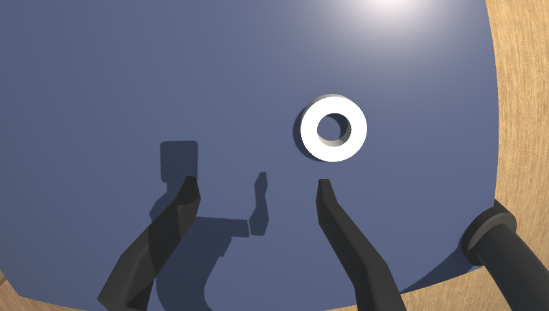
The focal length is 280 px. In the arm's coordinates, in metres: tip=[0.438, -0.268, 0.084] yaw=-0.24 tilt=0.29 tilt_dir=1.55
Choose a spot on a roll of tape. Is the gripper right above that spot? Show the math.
Roll of tape: pixel (339, 145)
Spot straight below the gripper: (273, 133)
Error right in the image ≈ 0.064 m
Error up in the image ≈ -0.004 m
Image right, in the arm's axes = (cos(yaw), sin(yaw)) = (cos(-0.24), sin(-0.24)) = (0.971, -0.238)
Image up, in the arm's axes = (-sin(yaw), cos(yaw)) = (0.238, 0.971)
Move = error right * image right + error up * image up = 0.064 * (0.971, -0.238) + (-0.004) * (0.238, 0.971) = (0.061, -0.019) m
Goal = tip + move = (0.438, -0.268) + (0.061, -0.019) = (0.499, -0.287) m
Distance to move = sqrt(0.061^2 + (-0.019)^2) = 0.064 m
Lined up (within 0.02 m)? 0.064 >= 0.02, so no
